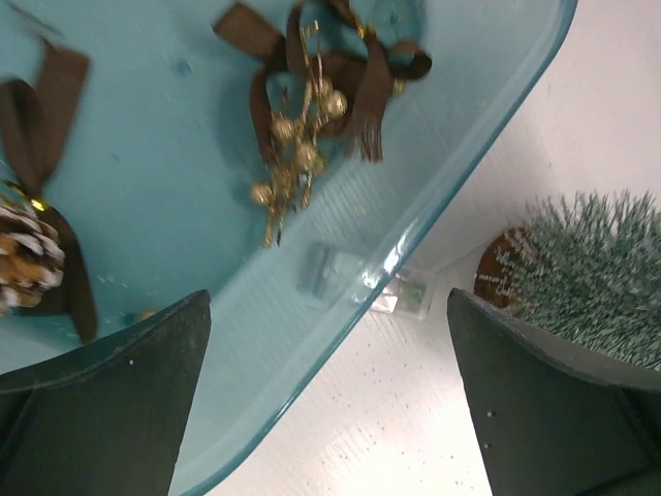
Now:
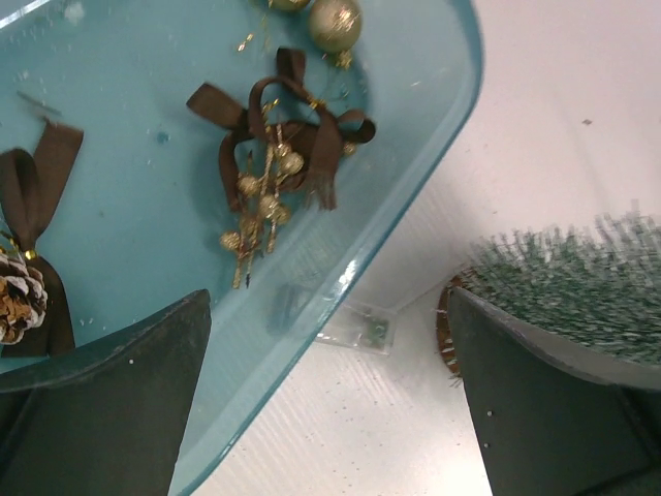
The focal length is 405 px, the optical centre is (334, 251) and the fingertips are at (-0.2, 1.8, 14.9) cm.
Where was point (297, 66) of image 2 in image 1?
out of view
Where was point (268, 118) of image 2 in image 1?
[307, 47]
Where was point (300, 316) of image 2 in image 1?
[343, 295]
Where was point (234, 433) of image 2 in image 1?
[266, 422]
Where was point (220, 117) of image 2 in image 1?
[252, 45]
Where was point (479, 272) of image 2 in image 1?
[531, 235]
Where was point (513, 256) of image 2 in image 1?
[574, 223]
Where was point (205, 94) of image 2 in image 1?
[235, 16]
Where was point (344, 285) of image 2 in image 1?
[395, 261]
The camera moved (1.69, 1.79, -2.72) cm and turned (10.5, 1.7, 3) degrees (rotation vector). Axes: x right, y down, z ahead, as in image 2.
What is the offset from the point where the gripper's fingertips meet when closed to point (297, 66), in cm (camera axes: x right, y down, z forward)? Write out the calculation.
Match in image 1: out of view, so can't triangulate
Depth ~ 27.5 cm
Right of the camera = (x - centre x) * depth / focal length = (297 - 334) * 27.5 / 405 = -2.5 cm
Down from the camera = (y - centre y) * depth / focal length = (66 - 251) * 27.5 / 405 = -12.6 cm
Offset = (right, down, depth) - fingertips = (-2.5, -12.6, 27.5) - (-0.2, 1.8, 14.9) = (-2.3, -14.4, 12.6) cm
Would closing now pinch that exact spot? no
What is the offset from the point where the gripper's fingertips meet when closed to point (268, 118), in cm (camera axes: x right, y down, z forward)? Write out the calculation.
Match in image 1: (307, 47)
Lens distortion: small
Corrected for the turn = (307, 47) rotated by (-10.5, -1.7, -3) degrees = (289, 134)
Disparity in x = 289 - 268 = 21 px
Pixels from centre = 289 - 334 = -45 px
Depth = (focal length * move right - pixels from centre * move ahead) / disparity = (405 * 1.69 - (-45) * (-2.72)) / 21 = (684.45 - 122.4) / 21 = 562.05 / 21 = 26.8 cm
Right of the camera = (x - centre x) * depth / focal length = (268 - 334) * 26.8 / 405 = -4.4 cm
Down from the camera = (y - centre y) * depth / focal length = (118 - 251) * 26.8 / 405 = -8.8 cm
Offset = (right, down, depth) - fingertips = (-4.4, -8.8, 26.8) - (-0.2, 1.8, 14.9) = (-4.2, -10.6, 11.9) cm
Would closing now pinch that exact spot? no
